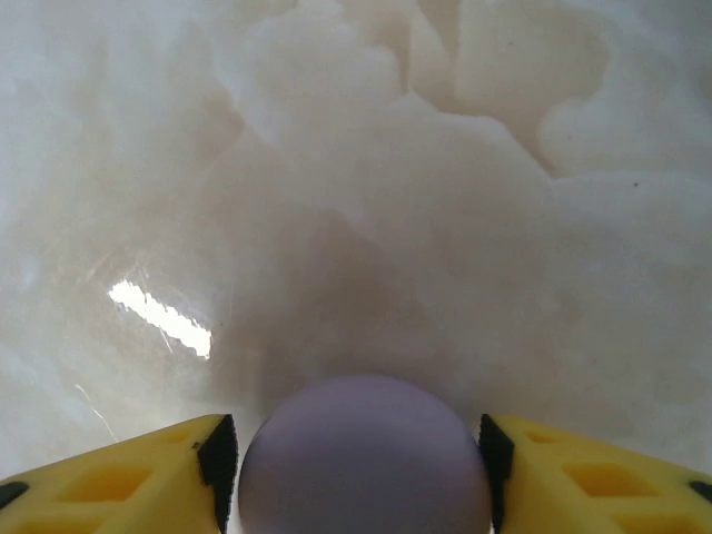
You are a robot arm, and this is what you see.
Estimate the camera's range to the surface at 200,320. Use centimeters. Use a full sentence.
From where the picture was taken, the surface at 200,320 is about 9.9 cm away.
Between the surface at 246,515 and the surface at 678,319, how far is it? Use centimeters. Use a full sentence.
The direct distance between the surface at 678,319 and the surface at 246,515 works out to 9.7 cm.
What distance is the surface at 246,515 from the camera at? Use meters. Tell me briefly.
The surface at 246,515 sits 0.084 m from the camera.
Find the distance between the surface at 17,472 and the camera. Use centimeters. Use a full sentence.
The surface at 17,472 has a depth from the camera of 11.1 cm.
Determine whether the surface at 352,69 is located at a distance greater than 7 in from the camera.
no
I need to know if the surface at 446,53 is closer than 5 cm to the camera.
no
